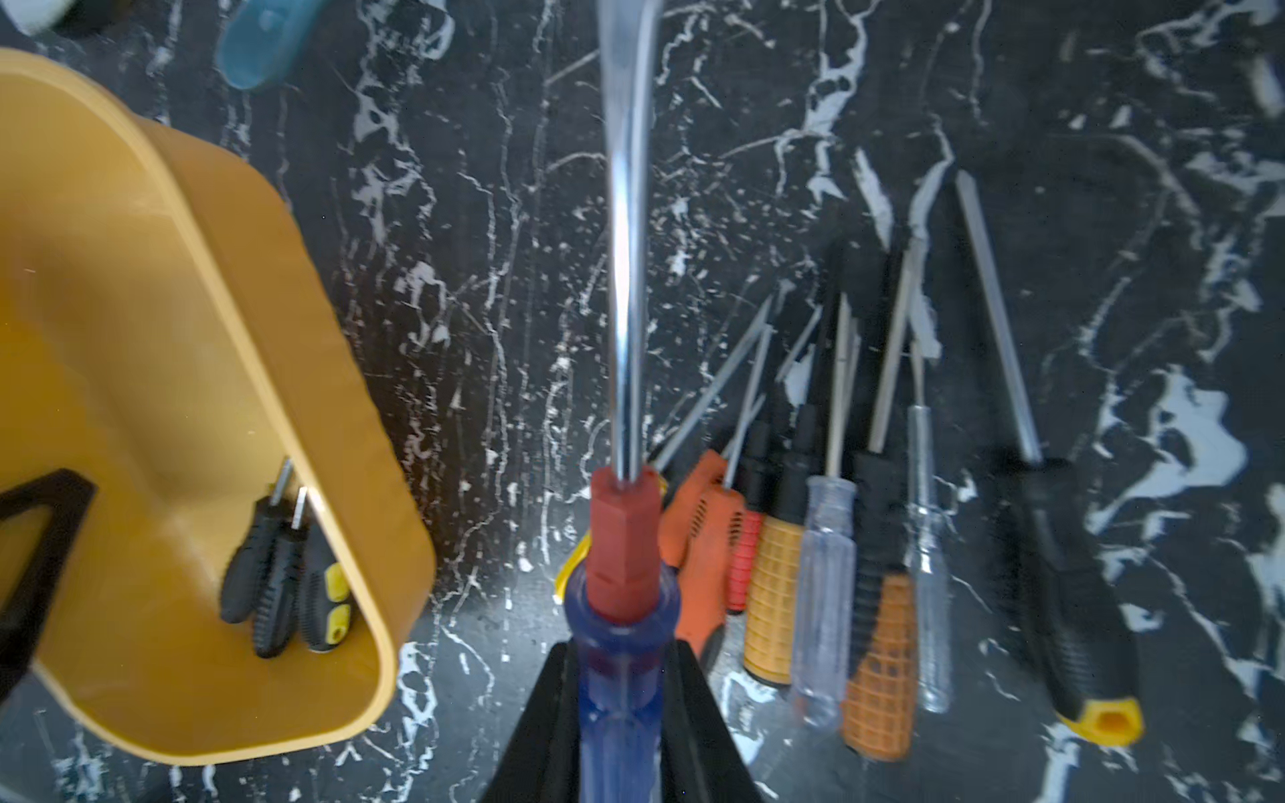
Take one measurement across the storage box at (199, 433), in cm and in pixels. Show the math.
True size ≈ 23.5 cm
Opposite edges: (135, 115), (264, 755)
Apparent size = √((264 - 135)² + (755 - 115)²) = 653 px
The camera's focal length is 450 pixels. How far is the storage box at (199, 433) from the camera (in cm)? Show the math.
Distance from the camera = focal length × true size / apparent size = 450 × 23.5 / 653 = 16.2 cm
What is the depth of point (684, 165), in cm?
19.4
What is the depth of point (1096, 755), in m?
0.166
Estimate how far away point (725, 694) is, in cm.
20.4
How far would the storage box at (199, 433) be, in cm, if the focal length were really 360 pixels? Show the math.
Distance from the camera = focal length × true size / apparent size = 360 × 23.5 / 653 = 13.0 cm
